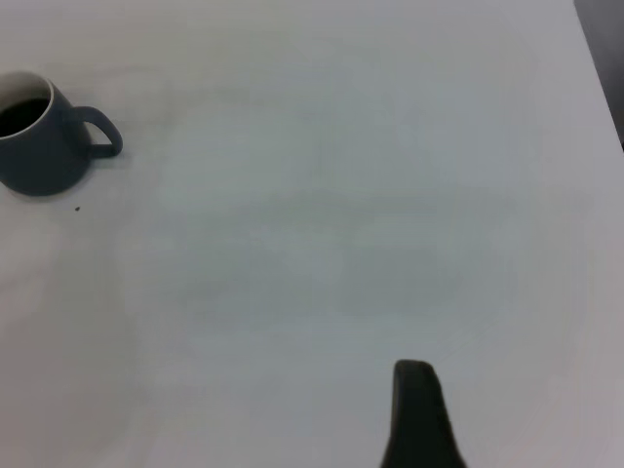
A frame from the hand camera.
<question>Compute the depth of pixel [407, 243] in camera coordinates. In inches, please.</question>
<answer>21.1</answer>
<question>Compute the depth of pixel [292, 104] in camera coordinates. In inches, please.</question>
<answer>24.1</answer>
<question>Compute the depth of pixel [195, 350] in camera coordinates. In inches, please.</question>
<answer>19.2</answer>
